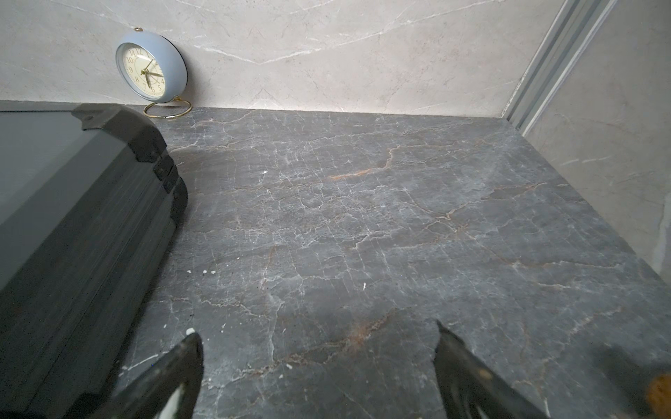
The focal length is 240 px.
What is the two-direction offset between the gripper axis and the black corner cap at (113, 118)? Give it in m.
You'd move 0.151m to the left and 0.068m up.
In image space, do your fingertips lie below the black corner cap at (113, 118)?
Yes.
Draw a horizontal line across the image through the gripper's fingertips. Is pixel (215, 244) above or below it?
In the image, pixel (215, 244) is above the gripper's fingertips.
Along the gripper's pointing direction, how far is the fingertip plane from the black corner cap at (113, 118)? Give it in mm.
Around 112mm forward.
